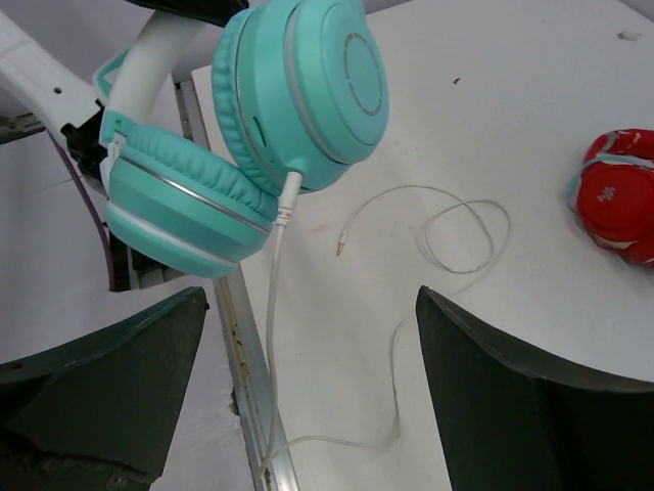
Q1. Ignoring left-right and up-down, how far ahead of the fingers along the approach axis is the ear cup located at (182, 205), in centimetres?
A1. 4.5

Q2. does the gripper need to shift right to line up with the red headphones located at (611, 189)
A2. Yes.

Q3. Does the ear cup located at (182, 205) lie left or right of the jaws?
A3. left

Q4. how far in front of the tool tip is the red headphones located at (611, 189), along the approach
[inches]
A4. 8.5

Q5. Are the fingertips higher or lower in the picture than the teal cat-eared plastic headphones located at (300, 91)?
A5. Lower.

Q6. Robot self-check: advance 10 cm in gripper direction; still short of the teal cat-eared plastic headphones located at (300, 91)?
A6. No.

